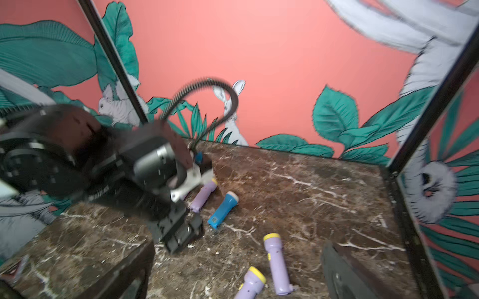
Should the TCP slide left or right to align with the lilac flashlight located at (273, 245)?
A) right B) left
A)
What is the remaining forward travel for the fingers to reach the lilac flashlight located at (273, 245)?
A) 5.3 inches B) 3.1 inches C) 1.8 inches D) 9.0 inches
D)
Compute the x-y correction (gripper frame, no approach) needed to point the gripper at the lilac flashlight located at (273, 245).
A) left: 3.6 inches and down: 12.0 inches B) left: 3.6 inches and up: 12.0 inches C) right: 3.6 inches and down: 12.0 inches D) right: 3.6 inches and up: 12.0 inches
C)
